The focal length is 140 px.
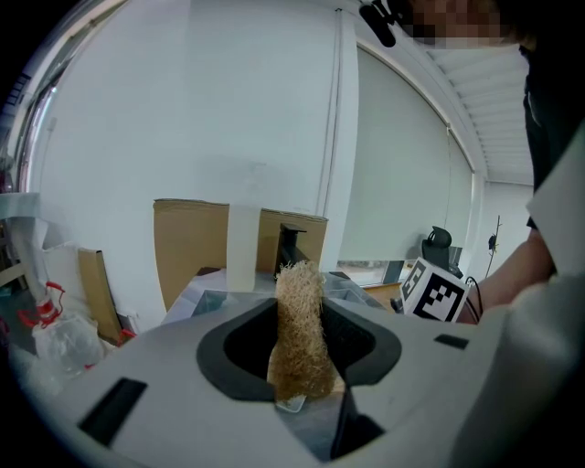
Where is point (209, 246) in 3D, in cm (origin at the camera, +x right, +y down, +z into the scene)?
(-27.6, 4.6, 40.8)

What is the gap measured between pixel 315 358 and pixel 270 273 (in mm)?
367

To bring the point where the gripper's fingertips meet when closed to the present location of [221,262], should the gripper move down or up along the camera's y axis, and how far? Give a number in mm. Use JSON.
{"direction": "down", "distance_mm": 49}

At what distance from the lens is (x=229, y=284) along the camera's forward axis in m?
0.303

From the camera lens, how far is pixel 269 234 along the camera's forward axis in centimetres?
45.6

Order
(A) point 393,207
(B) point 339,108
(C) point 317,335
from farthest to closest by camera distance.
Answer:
(A) point 393,207 > (B) point 339,108 > (C) point 317,335

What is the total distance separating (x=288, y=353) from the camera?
9.1 cm

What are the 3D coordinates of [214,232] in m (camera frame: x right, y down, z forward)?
(-0.256, 0.001, 0.406)

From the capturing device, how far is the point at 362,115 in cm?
67.2

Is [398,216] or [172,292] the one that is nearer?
[172,292]

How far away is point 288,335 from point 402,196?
3.931 feet

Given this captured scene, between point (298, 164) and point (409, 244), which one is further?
point (409, 244)

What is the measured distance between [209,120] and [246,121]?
13.0 cm

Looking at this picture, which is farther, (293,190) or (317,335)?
(293,190)

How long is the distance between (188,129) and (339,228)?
67.0cm

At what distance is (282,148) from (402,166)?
97.2cm

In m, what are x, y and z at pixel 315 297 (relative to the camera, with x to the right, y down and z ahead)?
(0.017, 0.053, 0.104)

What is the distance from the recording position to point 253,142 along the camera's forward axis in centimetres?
41.4

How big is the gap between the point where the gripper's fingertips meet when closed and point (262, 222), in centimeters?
36.2

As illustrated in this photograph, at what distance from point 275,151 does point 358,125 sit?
64.2 cm

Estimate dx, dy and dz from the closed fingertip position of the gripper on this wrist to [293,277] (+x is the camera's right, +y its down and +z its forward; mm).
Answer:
(-8, -15, 4)

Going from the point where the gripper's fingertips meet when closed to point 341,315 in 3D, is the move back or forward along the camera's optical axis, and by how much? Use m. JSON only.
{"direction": "back", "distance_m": 0.031}

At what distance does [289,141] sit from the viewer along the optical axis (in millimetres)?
444

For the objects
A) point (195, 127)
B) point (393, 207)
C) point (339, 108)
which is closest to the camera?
point (195, 127)

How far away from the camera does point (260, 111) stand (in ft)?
1.301

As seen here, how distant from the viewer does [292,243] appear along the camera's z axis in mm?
367

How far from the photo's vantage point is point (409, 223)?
95.9cm
